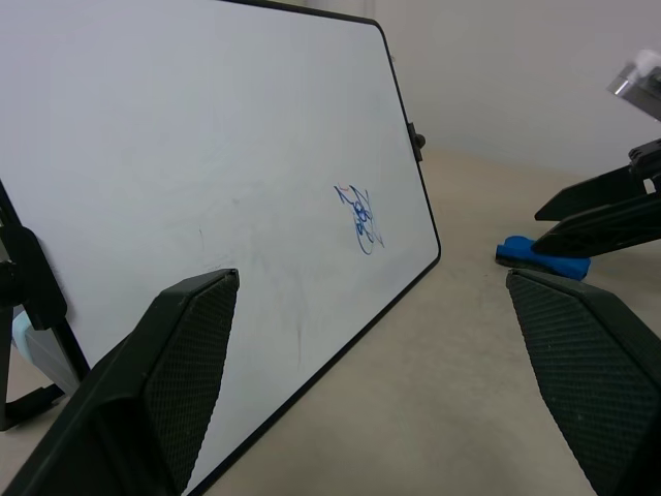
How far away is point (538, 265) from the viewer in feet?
1.074

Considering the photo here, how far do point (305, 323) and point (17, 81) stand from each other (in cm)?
15.6

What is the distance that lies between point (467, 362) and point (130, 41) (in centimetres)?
23.0

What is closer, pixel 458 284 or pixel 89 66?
pixel 89 66

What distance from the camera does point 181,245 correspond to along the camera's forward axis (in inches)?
6.63

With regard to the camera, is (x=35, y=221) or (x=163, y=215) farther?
(x=163, y=215)

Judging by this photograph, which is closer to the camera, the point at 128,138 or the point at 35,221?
the point at 35,221

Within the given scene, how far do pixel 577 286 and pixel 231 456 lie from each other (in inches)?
6.12

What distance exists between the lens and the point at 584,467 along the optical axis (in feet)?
0.238

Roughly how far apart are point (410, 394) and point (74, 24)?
218 mm

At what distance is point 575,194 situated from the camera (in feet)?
1.077

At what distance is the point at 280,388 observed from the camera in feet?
0.656

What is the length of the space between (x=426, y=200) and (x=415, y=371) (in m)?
0.163

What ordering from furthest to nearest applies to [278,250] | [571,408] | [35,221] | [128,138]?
[278,250]
[128,138]
[35,221]
[571,408]

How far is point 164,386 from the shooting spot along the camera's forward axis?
0.206 ft

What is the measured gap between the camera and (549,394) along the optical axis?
8.4 cm

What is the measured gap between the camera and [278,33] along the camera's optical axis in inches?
9.01

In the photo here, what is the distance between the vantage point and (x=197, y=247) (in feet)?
0.571

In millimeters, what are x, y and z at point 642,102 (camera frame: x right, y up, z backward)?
(185, 87, -238)

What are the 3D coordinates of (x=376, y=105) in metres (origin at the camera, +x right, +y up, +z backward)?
(0.034, 0.105, -0.297)

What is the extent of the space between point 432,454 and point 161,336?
0.511ft

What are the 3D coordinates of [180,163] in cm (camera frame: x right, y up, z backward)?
(-6.3, 3.6, -17.2)

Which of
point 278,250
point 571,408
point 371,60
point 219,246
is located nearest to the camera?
point 571,408
